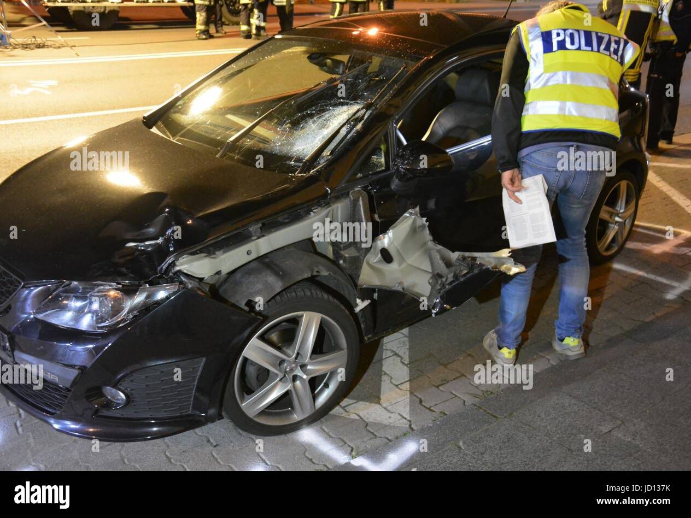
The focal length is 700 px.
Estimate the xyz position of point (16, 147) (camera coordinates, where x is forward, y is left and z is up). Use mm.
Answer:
(6906, 3238, 1094)

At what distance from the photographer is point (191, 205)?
3.15 meters

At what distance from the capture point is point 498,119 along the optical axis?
3.59 metres

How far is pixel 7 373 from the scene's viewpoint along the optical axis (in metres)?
3.03

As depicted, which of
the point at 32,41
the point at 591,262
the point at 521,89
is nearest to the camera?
the point at 521,89

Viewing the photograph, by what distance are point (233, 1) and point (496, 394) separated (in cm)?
1370

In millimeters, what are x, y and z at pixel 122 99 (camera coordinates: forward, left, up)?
(8892, 2818, 2016)

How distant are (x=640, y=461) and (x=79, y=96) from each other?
26.1 feet

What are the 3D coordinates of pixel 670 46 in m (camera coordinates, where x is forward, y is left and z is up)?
(7.73, -3.56, 2.33)

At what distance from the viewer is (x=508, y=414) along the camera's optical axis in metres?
3.56

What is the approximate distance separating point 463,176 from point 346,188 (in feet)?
2.63

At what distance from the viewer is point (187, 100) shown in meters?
4.43

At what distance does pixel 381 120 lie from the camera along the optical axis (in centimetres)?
361

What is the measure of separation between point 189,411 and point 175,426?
0.28ft

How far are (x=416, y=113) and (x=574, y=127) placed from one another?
0.83 meters

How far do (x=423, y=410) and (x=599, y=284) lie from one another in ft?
6.91

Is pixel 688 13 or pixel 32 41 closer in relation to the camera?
pixel 688 13

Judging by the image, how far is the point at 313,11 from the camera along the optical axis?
732 inches

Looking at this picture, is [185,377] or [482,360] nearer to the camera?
[185,377]

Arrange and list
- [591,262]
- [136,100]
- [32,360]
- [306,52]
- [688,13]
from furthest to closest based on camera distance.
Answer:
[136,100] > [688,13] > [591,262] > [306,52] > [32,360]

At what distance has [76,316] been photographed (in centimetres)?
284
